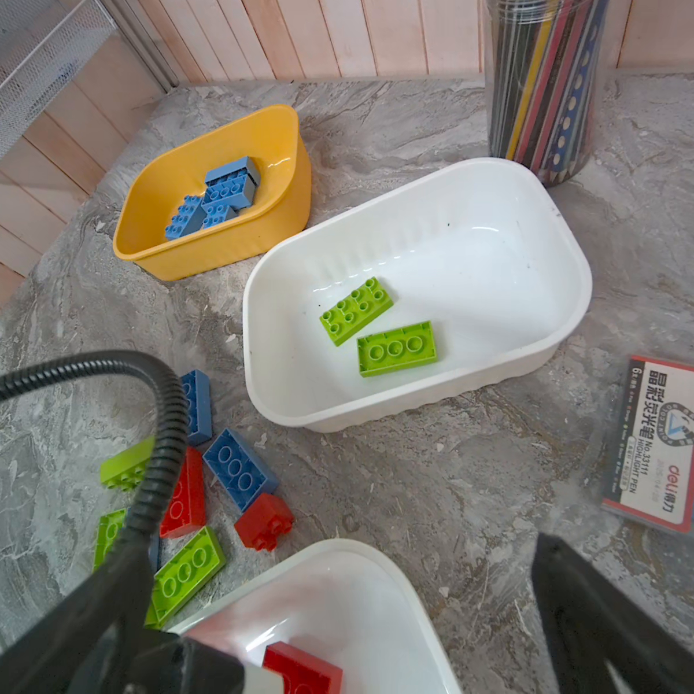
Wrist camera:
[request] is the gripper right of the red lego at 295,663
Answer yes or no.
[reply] Yes.
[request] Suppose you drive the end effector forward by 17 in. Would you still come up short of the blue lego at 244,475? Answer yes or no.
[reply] No.
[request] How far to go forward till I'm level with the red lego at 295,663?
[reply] 3 in.
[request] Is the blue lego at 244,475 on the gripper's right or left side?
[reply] Left.
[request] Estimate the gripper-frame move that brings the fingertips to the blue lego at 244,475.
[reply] 3 in left, 6 in down and 7 in forward.
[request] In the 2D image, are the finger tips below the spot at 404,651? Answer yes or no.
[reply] No.
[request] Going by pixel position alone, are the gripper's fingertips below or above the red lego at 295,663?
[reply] Above.
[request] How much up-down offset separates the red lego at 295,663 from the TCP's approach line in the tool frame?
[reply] 7 in down.
